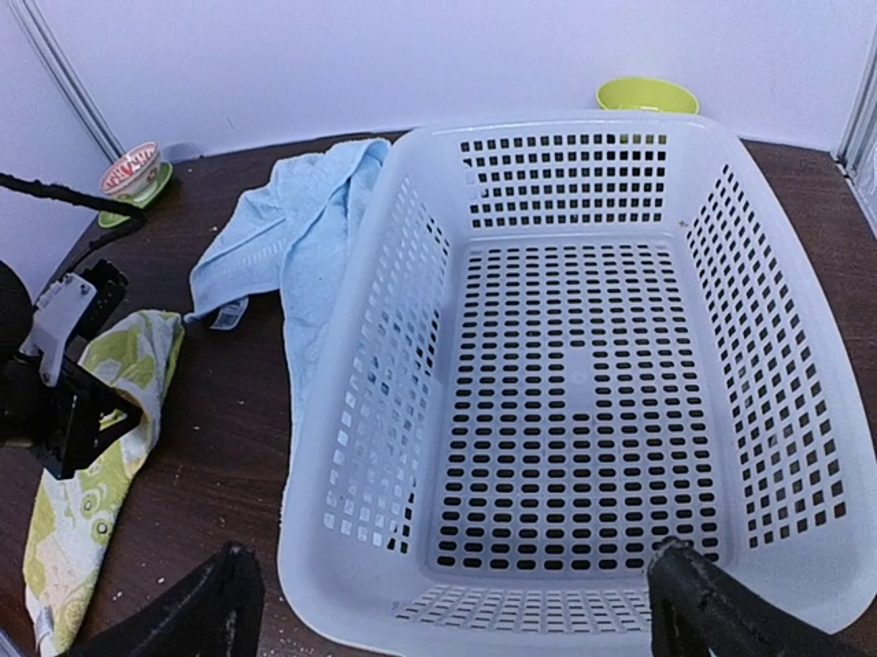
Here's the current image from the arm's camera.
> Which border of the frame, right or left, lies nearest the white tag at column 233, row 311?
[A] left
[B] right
[A]
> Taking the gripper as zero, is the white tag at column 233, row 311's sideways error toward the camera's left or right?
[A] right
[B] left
[B]
